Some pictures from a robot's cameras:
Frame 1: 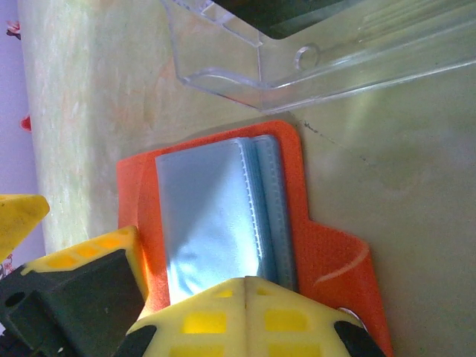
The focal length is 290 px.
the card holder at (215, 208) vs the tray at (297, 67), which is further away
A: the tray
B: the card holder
B
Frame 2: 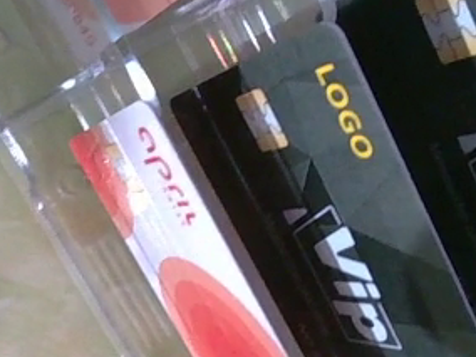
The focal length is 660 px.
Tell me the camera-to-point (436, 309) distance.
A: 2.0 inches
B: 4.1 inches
B
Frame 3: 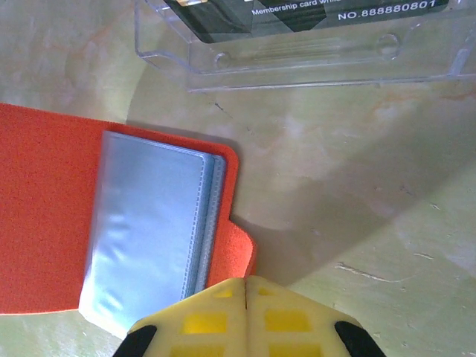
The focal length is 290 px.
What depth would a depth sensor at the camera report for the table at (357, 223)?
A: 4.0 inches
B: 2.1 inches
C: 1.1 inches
A
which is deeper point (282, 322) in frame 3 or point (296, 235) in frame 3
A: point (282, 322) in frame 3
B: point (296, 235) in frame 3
B
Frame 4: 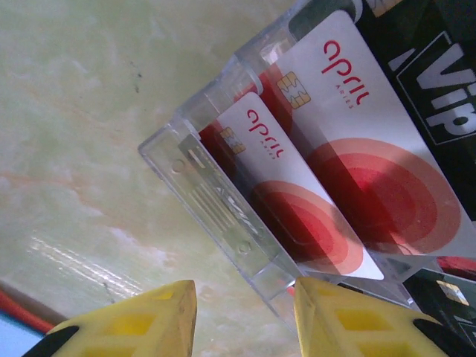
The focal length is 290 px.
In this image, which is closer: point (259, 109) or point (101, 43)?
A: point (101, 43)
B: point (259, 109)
B
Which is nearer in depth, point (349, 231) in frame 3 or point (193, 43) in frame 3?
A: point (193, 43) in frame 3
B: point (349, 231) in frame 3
B
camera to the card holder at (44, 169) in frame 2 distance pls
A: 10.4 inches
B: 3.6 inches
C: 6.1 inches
C
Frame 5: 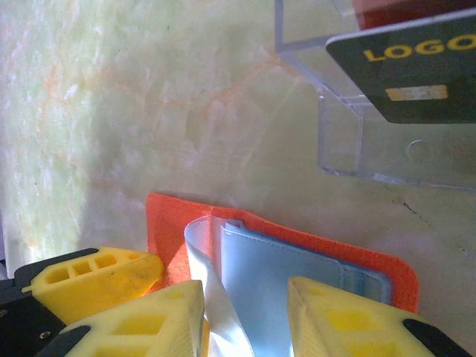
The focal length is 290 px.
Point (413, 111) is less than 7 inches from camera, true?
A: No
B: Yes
B
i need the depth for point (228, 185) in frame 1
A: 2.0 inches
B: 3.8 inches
B
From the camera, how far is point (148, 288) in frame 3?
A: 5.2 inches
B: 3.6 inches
A
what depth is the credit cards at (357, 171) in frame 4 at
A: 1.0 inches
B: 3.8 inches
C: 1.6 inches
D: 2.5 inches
B
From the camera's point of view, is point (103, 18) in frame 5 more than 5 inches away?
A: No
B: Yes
B
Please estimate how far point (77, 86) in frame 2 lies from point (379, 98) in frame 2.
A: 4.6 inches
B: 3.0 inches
B
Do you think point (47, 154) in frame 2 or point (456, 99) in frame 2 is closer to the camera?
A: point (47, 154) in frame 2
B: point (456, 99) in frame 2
B
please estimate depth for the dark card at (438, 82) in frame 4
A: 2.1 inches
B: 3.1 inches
B
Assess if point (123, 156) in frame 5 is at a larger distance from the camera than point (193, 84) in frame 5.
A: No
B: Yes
B
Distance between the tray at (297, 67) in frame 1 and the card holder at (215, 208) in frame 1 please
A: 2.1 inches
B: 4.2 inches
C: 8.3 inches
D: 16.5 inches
A
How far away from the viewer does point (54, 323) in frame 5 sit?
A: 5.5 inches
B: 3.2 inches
A
